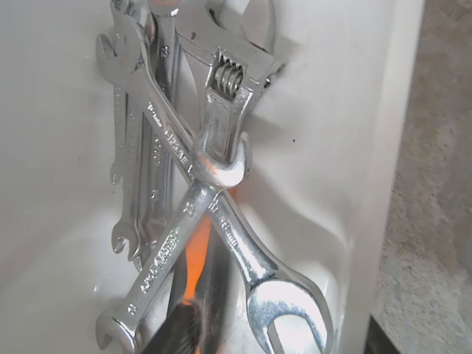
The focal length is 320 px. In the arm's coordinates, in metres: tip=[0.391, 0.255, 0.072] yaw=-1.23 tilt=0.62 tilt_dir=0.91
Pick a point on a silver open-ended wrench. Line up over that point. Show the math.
Silver open-ended wrench: at (282, 292)
Spot straight below the gripper: (306, 267)
Offset right in the picture ≈ -0.010 m
Offset up in the picture ≈ -0.009 m
Picture right, in the arm's axes = (cos(yaw), sin(yaw)) = (cos(-1.23), sin(-1.23)) = (0.334, -0.942)
Picture up, in the arm's axes = (-sin(yaw), cos(yaw)) = (0.942, 0.334)
Move = offset right · picture right + offset up · picture up = -0.010 · (0.334, -0.942) + (-0.009) · (0.942, 0.334) = (-0.012, 0.006) m
Goal = tip + move = (0.391, 0.255) + (-0.012, 0.006) = (0.379, 0.261) m
Length of the move = √((-0.012)² + 0.006²) = 0.013 m
Lined up before the move (within 0.02 m)? 0.013 < 0.02, so yes
